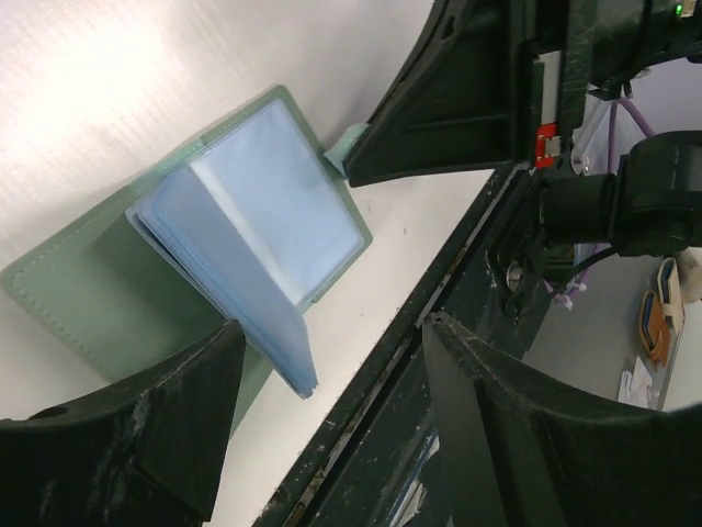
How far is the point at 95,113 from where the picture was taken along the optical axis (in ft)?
0.554

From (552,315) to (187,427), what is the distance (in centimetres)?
42.6

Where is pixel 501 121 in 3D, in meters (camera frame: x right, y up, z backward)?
(0.066, 0.066, -0.191)

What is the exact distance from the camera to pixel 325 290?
247 millimetres

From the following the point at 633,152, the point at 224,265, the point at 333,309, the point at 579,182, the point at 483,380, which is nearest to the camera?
the point at 483,380

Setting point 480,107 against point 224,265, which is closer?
point 224,265

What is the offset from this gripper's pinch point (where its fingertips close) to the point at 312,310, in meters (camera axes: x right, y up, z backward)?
(-0.017, -0.004, -0.092)

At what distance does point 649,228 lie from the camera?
0.319 metres

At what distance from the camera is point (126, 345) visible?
0.573 feet

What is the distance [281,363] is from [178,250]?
5.5 cm

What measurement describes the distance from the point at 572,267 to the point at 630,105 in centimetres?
29.2

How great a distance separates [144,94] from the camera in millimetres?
181

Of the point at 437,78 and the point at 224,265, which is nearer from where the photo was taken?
the point at 224,265

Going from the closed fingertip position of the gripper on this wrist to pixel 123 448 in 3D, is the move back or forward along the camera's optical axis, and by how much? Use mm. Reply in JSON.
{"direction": "back", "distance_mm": 80}

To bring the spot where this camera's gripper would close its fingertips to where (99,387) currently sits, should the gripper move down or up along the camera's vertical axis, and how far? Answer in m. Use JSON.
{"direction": "down", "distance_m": 0.029}

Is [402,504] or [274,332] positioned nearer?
[274,332]

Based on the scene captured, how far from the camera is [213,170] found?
19.8 cm

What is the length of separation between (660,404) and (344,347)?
28.16 inches

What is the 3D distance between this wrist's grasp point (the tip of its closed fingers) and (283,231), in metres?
0.090

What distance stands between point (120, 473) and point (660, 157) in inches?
15.19

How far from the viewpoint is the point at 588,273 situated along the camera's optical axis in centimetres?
49.4

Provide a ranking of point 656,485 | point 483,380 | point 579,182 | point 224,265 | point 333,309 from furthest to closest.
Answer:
point 579,182 → point 333,309 → point 224,265 → point 483,380 → point 656,485

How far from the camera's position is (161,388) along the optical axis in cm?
8.3

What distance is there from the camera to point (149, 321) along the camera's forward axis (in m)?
0.181

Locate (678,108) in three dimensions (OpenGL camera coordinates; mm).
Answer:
(426, 210, -557)

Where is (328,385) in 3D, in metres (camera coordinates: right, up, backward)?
(-0.015, -0.068, -0.251)

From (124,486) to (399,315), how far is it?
0.235 m
